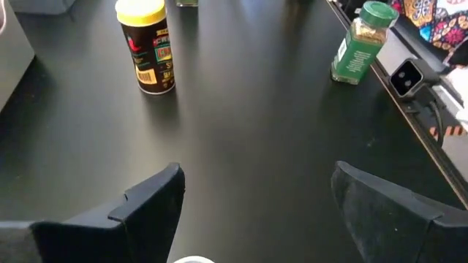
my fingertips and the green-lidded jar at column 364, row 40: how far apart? Around 0.291 metres
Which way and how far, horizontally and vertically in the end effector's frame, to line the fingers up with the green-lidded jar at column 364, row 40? Right 0.157 metres, then up 0.067 metres
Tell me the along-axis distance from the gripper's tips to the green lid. Around 0.222 metres
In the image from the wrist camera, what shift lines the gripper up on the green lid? Right 0.161 metres, then up 0.096 metres
